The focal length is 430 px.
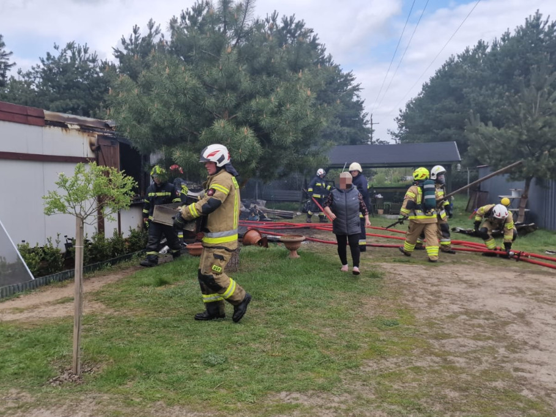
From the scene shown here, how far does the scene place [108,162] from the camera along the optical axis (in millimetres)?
8838

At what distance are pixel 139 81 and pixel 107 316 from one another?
588 centimetres

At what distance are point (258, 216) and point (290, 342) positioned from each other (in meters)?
11.5

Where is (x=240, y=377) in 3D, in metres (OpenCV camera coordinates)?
(-0.30, 1.35, 3.43)

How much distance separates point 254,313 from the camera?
5.06 metres

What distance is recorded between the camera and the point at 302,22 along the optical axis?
95.6ft

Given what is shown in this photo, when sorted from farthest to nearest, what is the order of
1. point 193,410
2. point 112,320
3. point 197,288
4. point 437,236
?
point 437,236 → point 197,288 → point 112,320 → point 193,410

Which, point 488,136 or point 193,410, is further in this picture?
point 488,136

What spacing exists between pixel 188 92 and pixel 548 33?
30020mm

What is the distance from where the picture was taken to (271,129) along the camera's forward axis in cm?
833

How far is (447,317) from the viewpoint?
5.16 meters

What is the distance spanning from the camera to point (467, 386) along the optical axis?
3404 mm

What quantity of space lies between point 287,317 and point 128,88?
6.08 m

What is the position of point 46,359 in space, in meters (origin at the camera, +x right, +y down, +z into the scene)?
(-2.00, 1.31, 3.68)

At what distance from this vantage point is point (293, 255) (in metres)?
8.13

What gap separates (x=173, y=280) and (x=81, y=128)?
12.7ft

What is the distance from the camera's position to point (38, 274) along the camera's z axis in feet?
22.4

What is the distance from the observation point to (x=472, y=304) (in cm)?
572

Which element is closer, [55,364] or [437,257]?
[55,364]

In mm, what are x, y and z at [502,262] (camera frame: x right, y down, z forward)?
(4479, 1068, 8639)

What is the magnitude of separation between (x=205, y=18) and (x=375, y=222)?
32.3 feet

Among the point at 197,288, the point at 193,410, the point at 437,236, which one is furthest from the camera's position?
the point at 437,236

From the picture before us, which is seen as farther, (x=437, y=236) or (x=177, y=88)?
(x=437, y=236)
